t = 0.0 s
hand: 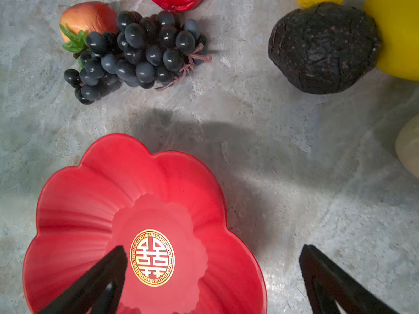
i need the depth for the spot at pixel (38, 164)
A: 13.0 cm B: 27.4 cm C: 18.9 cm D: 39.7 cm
B
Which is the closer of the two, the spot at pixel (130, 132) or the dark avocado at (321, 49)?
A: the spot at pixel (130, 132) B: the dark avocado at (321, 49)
B
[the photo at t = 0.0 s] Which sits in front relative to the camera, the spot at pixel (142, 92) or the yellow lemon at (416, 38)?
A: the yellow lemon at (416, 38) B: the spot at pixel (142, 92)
A
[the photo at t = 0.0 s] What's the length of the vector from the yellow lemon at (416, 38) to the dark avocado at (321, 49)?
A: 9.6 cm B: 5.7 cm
B
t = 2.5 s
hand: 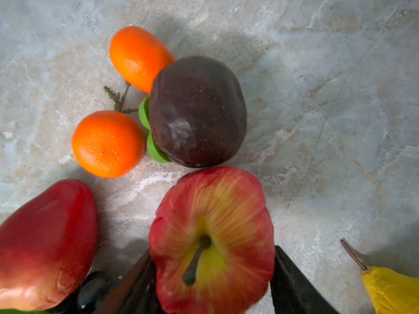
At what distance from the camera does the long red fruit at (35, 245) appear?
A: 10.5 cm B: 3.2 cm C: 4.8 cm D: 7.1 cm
A
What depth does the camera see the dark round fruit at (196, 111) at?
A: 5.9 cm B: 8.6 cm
B
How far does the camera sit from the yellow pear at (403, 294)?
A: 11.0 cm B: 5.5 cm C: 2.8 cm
A
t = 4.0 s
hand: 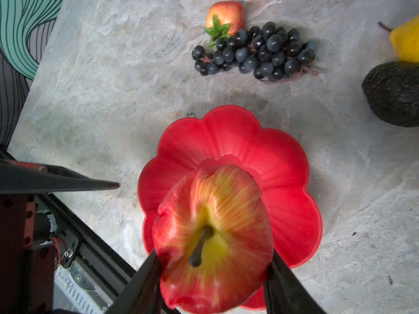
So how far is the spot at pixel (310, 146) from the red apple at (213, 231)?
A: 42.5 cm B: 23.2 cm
B
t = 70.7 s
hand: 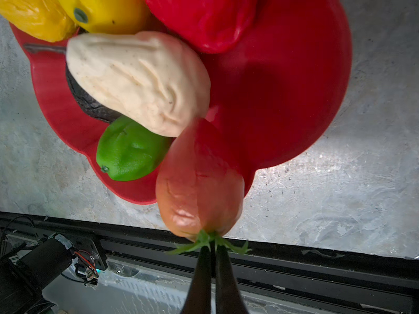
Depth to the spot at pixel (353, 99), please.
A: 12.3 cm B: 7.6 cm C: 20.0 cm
A
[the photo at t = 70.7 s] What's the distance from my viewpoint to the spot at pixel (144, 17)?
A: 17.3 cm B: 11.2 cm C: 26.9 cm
B
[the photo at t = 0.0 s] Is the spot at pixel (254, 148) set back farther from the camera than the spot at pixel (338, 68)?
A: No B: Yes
B
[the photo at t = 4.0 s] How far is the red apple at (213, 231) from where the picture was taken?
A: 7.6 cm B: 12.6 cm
A
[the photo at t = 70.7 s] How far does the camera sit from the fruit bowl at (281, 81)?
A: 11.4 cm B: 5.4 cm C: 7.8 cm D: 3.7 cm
A
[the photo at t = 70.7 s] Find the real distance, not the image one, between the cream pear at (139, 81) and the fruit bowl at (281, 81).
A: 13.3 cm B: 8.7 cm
B
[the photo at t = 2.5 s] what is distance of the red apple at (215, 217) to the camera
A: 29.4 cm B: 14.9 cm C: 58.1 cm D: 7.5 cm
D
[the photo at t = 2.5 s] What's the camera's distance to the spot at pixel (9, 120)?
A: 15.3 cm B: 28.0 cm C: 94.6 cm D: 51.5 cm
A
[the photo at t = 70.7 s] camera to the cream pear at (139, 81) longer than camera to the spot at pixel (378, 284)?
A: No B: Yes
A
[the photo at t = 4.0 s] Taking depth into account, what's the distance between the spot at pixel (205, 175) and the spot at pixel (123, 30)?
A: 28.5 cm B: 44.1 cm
B
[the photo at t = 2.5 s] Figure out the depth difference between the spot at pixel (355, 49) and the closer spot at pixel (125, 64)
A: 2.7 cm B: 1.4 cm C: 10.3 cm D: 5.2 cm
A
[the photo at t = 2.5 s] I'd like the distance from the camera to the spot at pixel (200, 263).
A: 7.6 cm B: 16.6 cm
A
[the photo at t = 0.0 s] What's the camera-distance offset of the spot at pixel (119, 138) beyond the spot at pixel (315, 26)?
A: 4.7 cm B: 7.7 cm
A
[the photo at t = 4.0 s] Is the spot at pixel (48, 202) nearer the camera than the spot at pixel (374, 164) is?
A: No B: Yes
A
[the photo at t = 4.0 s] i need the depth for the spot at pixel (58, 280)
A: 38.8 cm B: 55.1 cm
A
